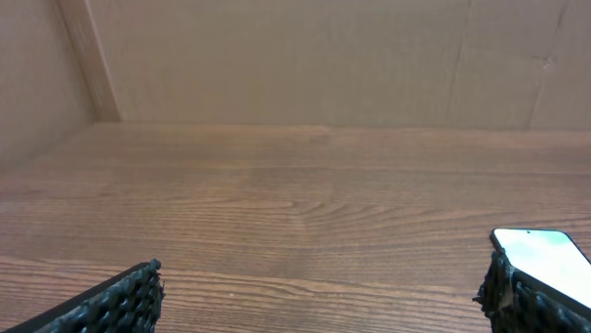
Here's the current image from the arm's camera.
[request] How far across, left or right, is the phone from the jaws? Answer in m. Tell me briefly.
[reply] About 0.23 meters to the right.
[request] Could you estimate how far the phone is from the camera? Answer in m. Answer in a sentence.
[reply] It's about 0.31 meters away.
